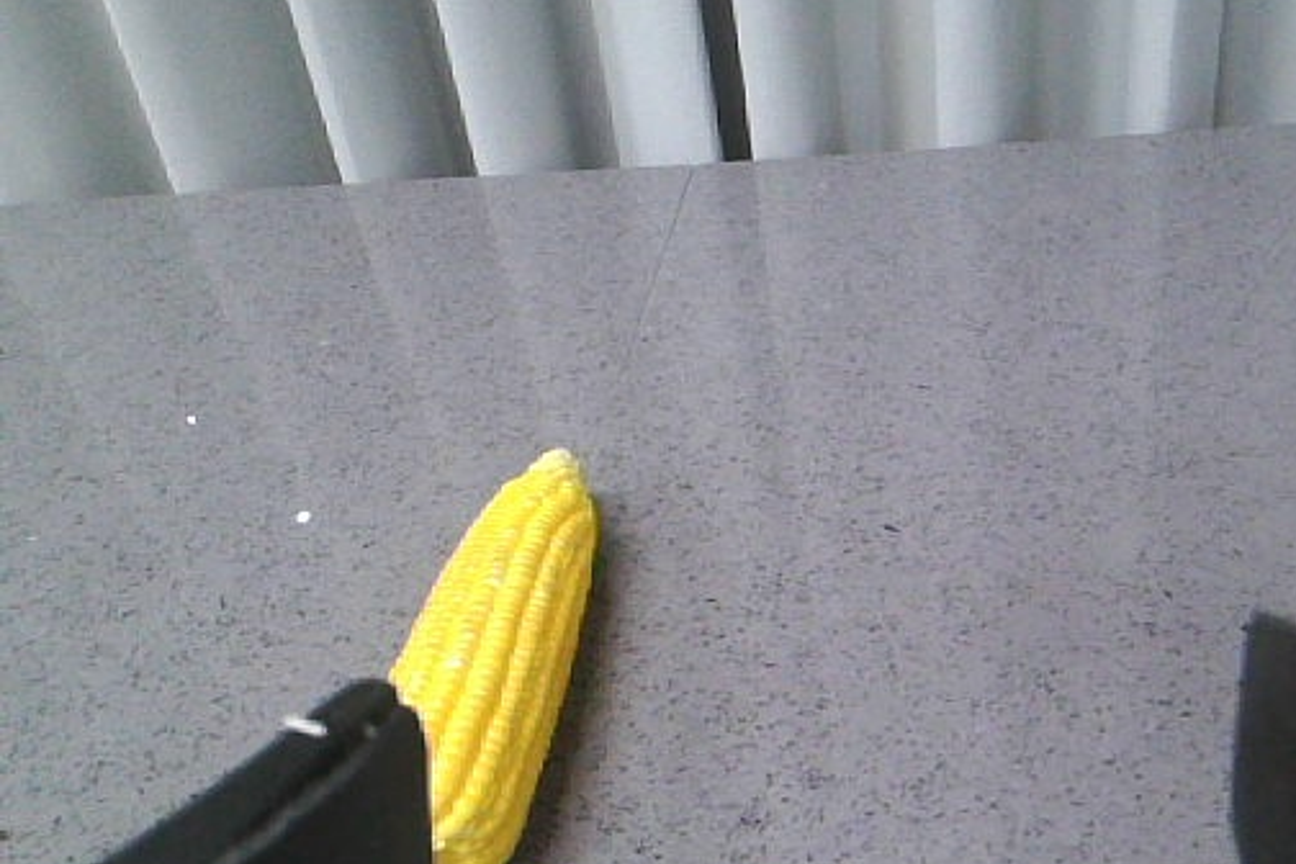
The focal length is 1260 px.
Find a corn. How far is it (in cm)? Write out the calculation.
Pixel: (482, 669)
Edge pixels: (404, 650), (562, 696)
Apparent span = sqrt((562 - 404)**2 + (696 - 650)**2) = 165 px
Real span ~ 4.7 cm
Depth = focal length * real span / apparent span = 1260 * 4.7 / 165 = 35.9 cm
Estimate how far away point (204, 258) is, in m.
0.71
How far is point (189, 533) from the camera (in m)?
0.49
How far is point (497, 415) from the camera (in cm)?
54.9
